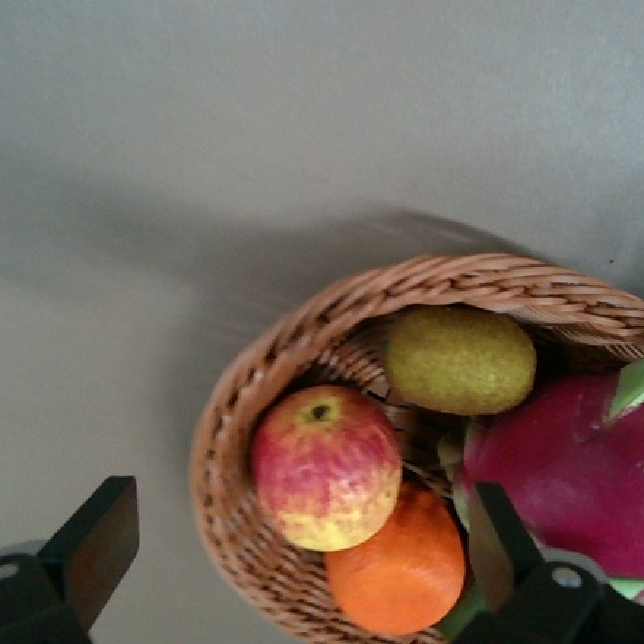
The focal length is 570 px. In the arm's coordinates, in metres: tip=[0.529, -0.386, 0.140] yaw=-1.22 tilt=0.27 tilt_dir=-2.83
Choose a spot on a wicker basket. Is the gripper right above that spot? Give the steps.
Wicker basket: at (574, 314)
Spot straight below the gripper: (319, 362)
Error right in the image ~ 0.103 m
Error up in the image ~ 0.029 m
Image right, in the arm's axes = (cos(yaw), sin(yaw)) = (cos(-1.22), sin(-1.22)) = (0.344, -0.939)
Image up, in the arm's axes = (-sin(yaw), cos(yaw)) = (0.939, 0.344)
Move = error right * image right + error up * image up = 0.103 * (0.344, -0.939) + 0.029 * (0.939, 0.344) = (0.063, -0.087) m
Target = tip + move = (0.529, -0.386) + (0.063, -0.087) = (0.592, -0.473) m
Length of the move = sqrt(0.063**2 + (-0.087)**2) = 0.107 m
Lined up (within 0.02 m)? 0.107 >= 0.02, so no
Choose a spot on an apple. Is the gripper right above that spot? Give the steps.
Apple: at (324, 447)
Spot straight below the gripper: (319, 362)
Error right in the image ~ 0.002 m
Error up in the image ~ -0.029 m
Image right, in the arm's axes = (cos(yaw), sin(yaw)) = (cos(-1.22), sin(-1.22)) = (0.344, -0.939)
Image up, in the arm's axes = (-sin(yaw), cos(yaw)) = (0.939, 0.344)
Move = error right * image right + error up * image up = 0.002 * (0.344, -0.939) + (-0.029) * (0.939, 0.344) = (-0.027, -0.012) m
Target = tip + move = (0.529, -0.386) + (-0.027, -0.012) = (0.502, -0.398) m
Length of the move = sqrt((-0.027)**2 + (-0.012)**2) = 0.030 m
Lined up (within 0.02 m)? 0.030 >= 0.02, so no
